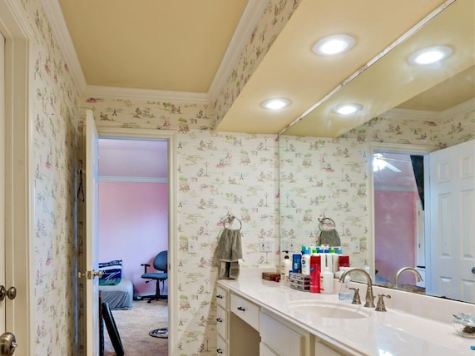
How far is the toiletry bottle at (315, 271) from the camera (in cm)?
245.9
